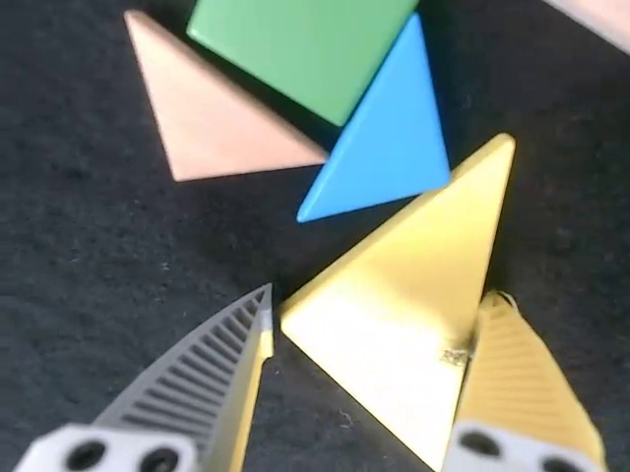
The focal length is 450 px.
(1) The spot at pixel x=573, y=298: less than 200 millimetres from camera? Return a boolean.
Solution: true
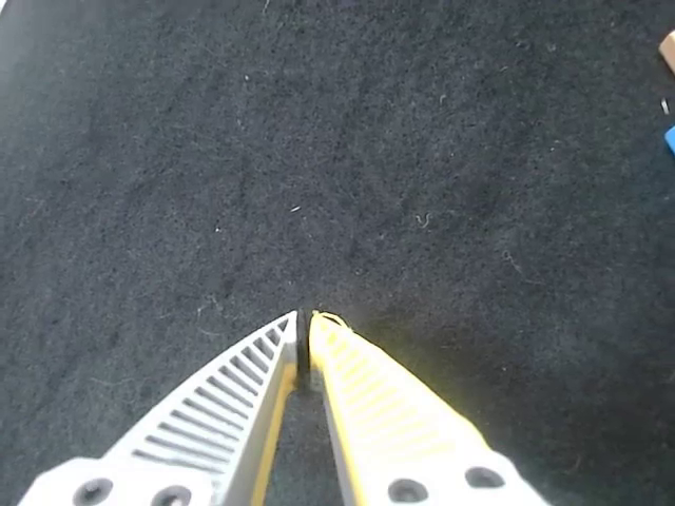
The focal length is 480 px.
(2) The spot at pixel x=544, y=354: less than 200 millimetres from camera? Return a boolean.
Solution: true
